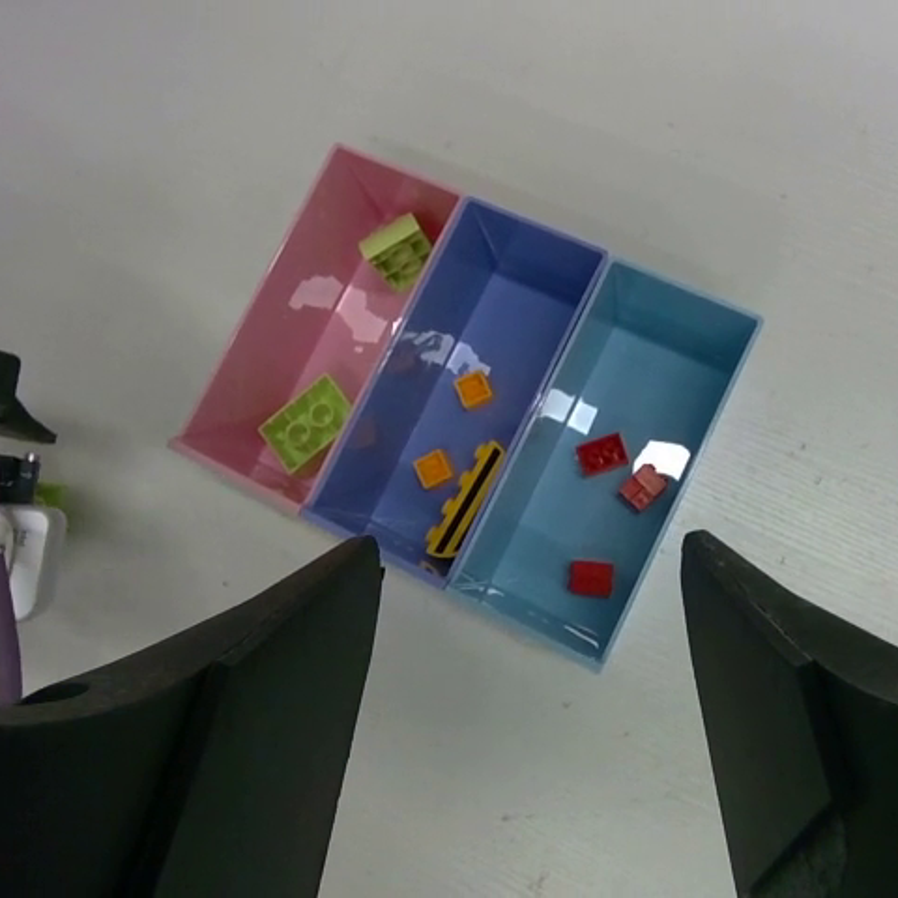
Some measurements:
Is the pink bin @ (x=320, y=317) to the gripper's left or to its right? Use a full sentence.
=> The side of the gripper that the pink bin @ (x=320, y=317) is on is the left.
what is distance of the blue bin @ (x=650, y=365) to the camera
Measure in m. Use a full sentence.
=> The camera sees the blue bin @ (x=650, y=365) at a depth of 0.389 m.
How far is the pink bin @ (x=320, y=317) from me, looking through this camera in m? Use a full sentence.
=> Measured from the camera, the pink bin @ (x=320, y=317) is 0.404 m away.
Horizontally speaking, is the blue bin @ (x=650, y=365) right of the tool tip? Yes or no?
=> Yes.
